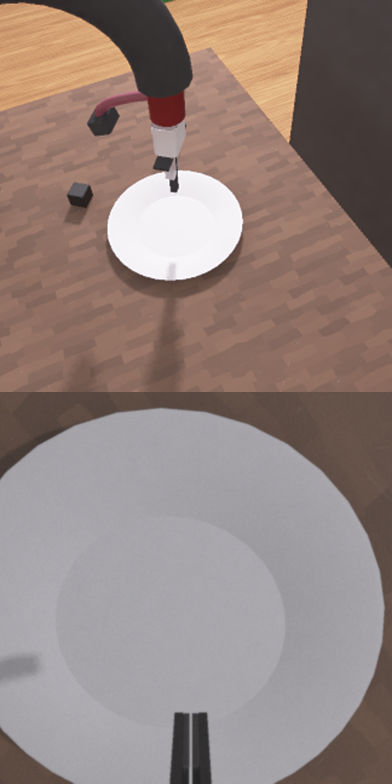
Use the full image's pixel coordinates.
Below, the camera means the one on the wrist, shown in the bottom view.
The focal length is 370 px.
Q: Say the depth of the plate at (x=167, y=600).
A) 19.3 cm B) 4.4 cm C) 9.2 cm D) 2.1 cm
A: A)
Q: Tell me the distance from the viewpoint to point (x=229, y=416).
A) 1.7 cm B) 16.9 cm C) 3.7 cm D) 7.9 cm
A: B)
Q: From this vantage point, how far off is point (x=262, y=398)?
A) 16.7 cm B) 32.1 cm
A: A)
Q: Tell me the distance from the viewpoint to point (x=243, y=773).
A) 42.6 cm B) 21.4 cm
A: B)
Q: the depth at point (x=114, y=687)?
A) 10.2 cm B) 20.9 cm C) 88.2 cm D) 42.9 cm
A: B)
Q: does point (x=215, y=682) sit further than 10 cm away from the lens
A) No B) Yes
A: B)
